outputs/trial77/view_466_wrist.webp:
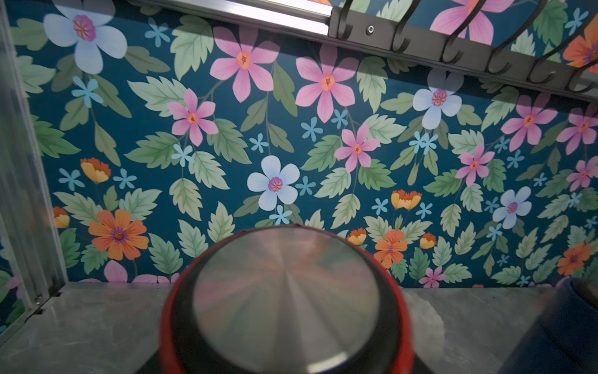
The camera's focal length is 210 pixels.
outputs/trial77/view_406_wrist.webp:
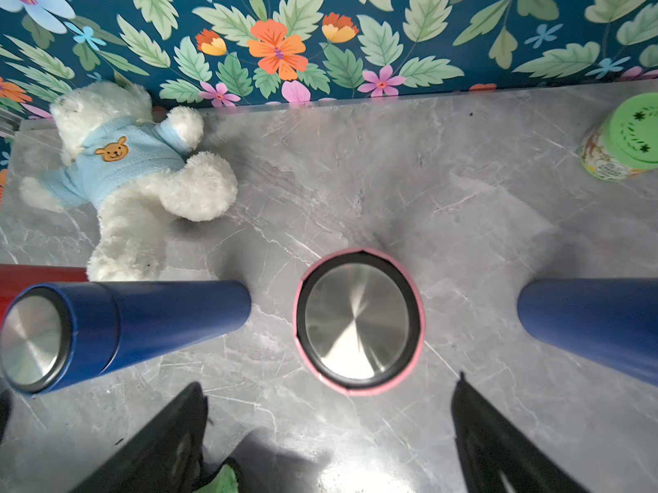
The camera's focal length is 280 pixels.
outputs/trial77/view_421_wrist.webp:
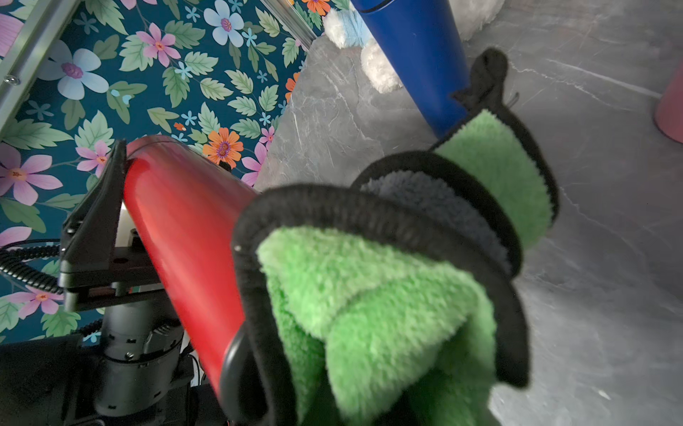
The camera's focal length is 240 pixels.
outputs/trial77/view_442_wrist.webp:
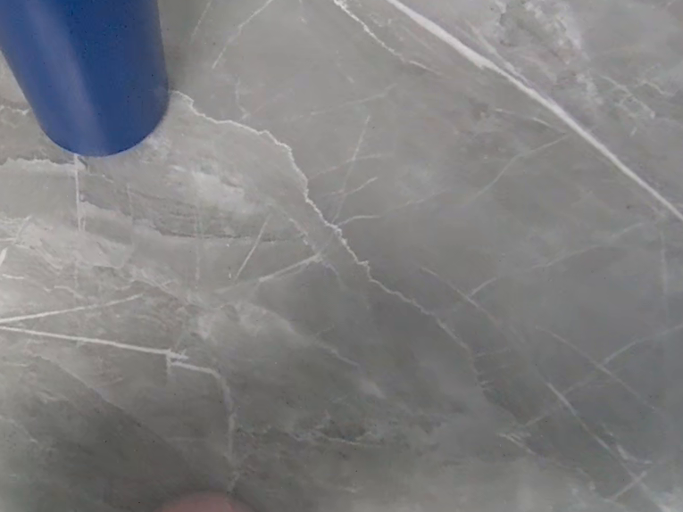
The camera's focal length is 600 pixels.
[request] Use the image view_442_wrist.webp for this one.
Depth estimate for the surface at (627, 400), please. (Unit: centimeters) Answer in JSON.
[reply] {"value_cm": 27.2}
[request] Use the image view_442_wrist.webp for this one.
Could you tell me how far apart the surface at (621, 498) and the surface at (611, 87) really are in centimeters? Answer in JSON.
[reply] {"value_cm": 16.1}
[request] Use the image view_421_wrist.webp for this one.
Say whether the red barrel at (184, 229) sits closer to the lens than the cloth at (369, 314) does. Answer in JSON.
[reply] {"value": false}
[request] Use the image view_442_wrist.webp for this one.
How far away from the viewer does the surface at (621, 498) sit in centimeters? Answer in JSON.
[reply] {"value_cm": 26.0}
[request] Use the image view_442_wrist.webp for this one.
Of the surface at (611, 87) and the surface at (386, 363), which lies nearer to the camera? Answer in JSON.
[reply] {"value": "surface at (386, 363)"}
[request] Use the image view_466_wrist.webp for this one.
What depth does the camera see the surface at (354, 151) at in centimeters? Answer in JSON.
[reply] {"value_cm": 35.0}
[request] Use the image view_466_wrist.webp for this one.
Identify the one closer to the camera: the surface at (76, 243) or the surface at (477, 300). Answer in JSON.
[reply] {"value": "surface at (76, 243)"}
